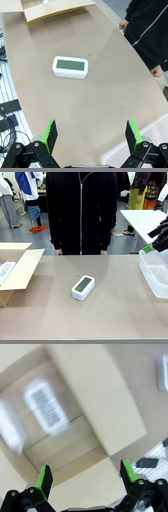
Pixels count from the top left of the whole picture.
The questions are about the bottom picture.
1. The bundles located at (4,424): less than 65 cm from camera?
yes
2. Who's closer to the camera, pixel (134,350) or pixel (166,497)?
pixel (166,497)
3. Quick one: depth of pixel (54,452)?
42.6 cm
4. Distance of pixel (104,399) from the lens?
30.1 cm
